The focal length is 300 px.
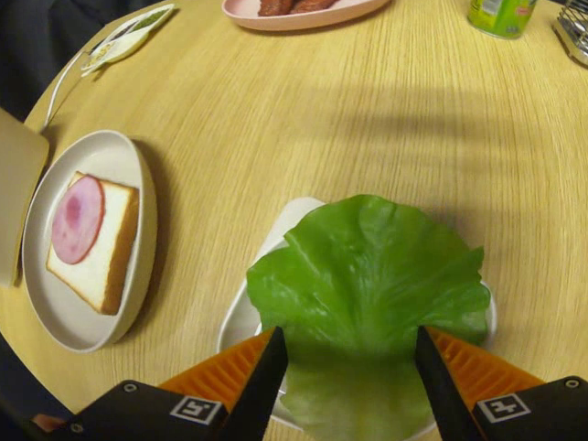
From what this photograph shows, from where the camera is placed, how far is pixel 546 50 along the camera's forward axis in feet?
0.559

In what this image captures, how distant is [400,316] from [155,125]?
274 millimetres

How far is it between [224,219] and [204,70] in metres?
0.190

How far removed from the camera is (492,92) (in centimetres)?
17.2

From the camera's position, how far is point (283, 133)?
21.1cm

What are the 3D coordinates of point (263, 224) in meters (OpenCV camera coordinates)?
(-0.020, 0.003, 0.195)

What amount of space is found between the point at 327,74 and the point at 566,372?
0.310m

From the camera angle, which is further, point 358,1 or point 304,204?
point 358,1

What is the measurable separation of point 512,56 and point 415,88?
0.119 meters

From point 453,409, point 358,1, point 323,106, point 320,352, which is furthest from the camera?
point 358,1

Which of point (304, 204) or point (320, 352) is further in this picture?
point (304, 204)

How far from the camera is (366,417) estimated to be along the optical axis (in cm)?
11.0

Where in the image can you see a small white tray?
[289, 219]

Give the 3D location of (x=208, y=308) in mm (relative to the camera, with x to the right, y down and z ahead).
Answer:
(-60, 67, 189)

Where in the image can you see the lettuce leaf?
[365,289]

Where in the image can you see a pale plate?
(61, 321)

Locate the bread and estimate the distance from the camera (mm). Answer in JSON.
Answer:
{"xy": [100, 248], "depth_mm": 198}

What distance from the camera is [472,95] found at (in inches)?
6.95

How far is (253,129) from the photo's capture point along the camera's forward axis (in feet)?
0.722

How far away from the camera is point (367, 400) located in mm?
113

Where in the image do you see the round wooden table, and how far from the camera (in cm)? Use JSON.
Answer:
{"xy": [537, 175], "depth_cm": 14.7}

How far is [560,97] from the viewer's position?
15.5 centimetres
